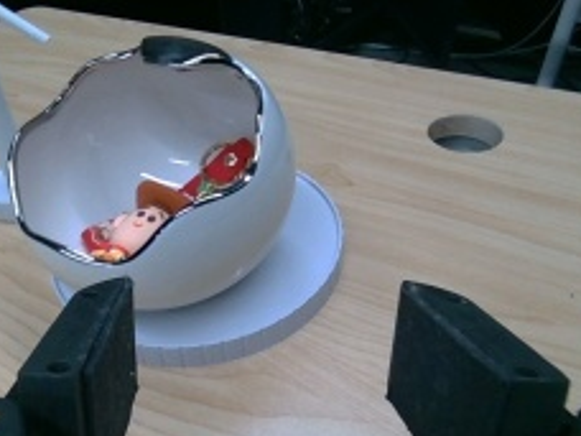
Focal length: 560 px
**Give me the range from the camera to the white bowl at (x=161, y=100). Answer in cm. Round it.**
30 cm.

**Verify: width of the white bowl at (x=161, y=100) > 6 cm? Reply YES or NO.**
YES.

